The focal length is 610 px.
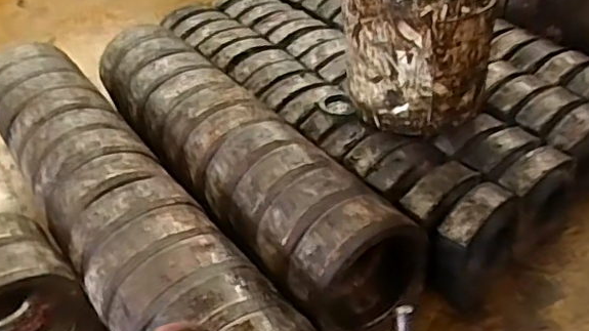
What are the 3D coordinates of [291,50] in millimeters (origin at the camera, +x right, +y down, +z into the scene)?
(-6, -279, 1485)

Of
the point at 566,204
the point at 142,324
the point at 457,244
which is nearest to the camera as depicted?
the point at 142,324

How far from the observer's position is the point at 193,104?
4.101 ft

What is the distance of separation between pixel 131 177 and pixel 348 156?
0.396 metres

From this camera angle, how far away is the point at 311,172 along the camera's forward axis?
102.4cm

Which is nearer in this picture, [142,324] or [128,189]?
[142,324]

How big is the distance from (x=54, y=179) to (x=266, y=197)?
1.284 ft

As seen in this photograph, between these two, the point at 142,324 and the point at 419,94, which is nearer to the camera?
the point at 142,324

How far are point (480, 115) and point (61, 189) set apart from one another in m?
0.802

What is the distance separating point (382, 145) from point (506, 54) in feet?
1.515

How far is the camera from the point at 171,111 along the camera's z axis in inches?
49.71

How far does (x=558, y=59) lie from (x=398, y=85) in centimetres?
47.0

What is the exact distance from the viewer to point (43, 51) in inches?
57.63

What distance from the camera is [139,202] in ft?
3.400

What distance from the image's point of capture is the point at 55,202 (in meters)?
1.096

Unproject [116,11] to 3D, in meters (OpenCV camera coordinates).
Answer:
(-0.608, -0.529, 2.149)

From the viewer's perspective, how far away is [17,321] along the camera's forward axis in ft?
3.535

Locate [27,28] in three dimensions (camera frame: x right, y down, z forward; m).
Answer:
(-0.874, -0.453, 2.085)

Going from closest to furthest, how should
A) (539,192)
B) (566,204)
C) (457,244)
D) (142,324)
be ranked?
(142,324) < (457,244) < (539,192) < (566,204)

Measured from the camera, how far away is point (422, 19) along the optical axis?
992 millimetres

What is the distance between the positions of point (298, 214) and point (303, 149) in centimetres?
14.8

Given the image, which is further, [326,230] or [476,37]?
[476,37]

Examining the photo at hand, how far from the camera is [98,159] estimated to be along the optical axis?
3.688 feet
